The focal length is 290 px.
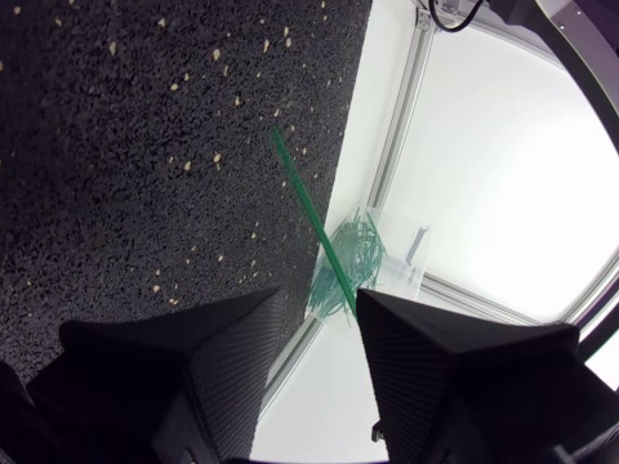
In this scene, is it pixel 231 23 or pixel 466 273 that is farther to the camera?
pixel 466 273

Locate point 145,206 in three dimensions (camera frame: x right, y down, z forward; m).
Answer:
(-0.076, -0.011, 0.119)

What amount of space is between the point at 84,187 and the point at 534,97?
731 millimetres

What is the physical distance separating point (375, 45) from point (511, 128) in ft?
1.352

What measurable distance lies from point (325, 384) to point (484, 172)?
0.619 metres

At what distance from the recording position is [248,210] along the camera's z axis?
0.683 feet

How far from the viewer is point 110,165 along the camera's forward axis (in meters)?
0.093

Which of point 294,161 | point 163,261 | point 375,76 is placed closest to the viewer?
point 163,261

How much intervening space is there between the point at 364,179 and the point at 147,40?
1.854ft

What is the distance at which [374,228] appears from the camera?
0.567 m

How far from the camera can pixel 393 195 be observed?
0.763m

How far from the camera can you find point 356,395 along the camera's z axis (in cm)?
58.0

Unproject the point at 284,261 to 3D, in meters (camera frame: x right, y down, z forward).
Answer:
(-0.028, 0.032, 0.324)

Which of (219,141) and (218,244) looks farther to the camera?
(218,244)

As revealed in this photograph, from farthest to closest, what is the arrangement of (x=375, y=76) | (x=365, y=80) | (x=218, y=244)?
(x=375, y=76) > (x=365, y=80) > (x=218, y=244)

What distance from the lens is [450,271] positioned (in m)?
0.797

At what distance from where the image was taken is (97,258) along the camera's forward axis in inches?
4.04

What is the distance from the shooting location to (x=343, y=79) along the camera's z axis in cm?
25.3

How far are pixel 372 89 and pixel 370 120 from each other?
68 mm

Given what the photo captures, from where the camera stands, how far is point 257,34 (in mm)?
129

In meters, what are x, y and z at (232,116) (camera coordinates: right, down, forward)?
(-0.042, -0.062, 0.147)

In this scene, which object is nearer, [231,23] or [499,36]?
[231,23]

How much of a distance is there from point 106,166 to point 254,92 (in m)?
0.096
